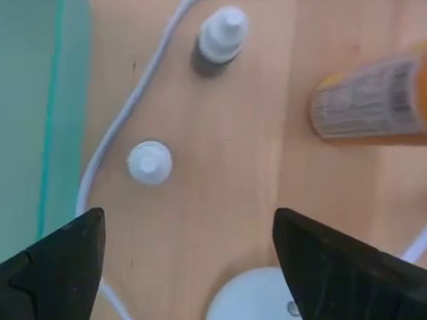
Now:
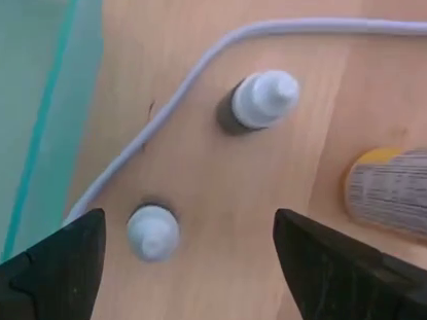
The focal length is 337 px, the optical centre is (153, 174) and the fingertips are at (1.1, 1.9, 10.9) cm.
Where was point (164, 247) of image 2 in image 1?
[161, 171]
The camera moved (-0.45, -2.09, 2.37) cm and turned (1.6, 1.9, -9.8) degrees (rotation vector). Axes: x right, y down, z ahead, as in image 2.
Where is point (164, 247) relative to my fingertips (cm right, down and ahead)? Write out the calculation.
Match in image 1: (161, 171)
Lens distortion: small
Without the rotation = (161, 171) rotated by (-1.6, -1.9, 9.8) degrees = (149, 181)
Disparity in y = 181 - 247 = -66 px
Pixels from centre = 181 - 174 = 7 px
Depth = (focal length × move down - pixels from centre × move ahead) / disparity = (337 × (-2.09) - 7 × 2.37) / (-66) = (-704.33 - 16.59) / (-66) = -720.92 / (-66) = 10.9 cm
Right of the camera = (x - centre x) × depth / focal length = (164 - 153) × 10.9 / 337 = 0.4 cm
Down from the camera = (y - centre y) × depth / focal length = (247 - 174) × 10.9 / 337 = 2.4 cm
From the fingertips = (right, down, depth) - fingertips = (0.4, 2.4, 10.9) - (1.1, 1.9, 10.9) = (-0.7, 0.5, 0.0) cm
Between the fingers? yes
